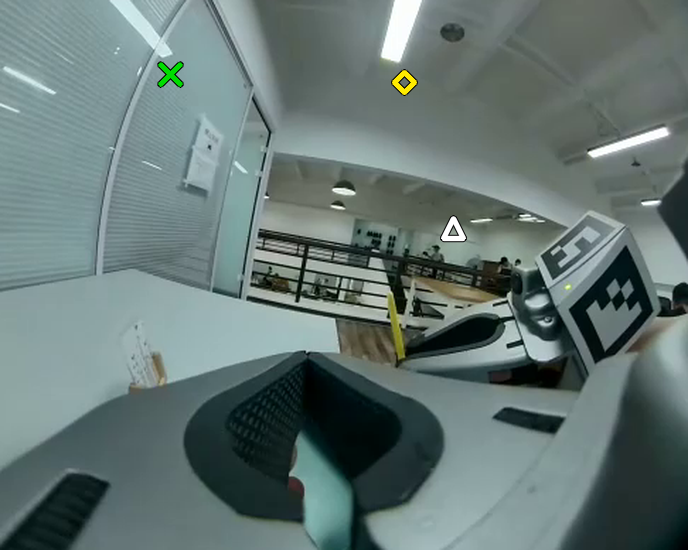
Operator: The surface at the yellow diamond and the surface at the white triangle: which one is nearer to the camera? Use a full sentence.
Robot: Of the surface at the yellow diamond and the surface at the white triangle, the lower depth value goes to the surface at the yellow diamond.
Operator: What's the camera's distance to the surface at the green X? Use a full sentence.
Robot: From where the picture was taken, the surface at the green X is about 56 centimeters away.
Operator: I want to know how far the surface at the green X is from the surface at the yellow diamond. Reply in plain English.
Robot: Straight-line distance, the surface at the green X to the surface at the yellow diamond: 328 centimeters.
